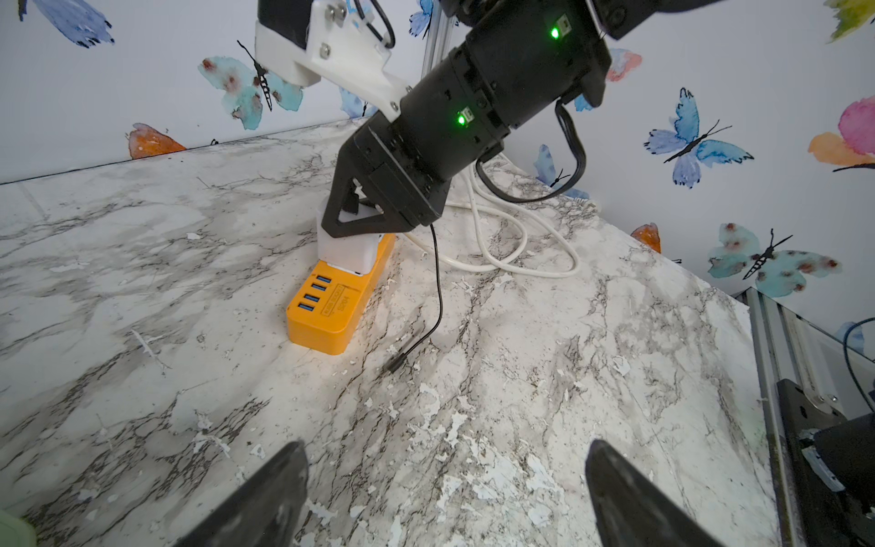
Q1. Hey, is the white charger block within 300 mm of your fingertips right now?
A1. Yep.

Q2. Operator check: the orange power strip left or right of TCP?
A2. Easy: left.

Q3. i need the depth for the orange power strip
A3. Estimated at 245 mm.

